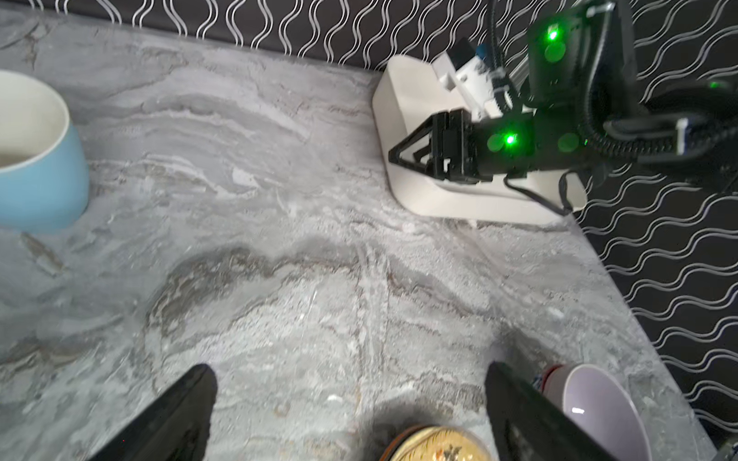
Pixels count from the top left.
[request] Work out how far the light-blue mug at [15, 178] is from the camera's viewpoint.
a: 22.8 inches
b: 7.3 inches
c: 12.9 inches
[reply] b
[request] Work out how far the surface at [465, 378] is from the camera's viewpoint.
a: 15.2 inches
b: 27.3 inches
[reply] a
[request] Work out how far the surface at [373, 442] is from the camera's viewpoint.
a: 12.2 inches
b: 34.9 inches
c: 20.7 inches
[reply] a
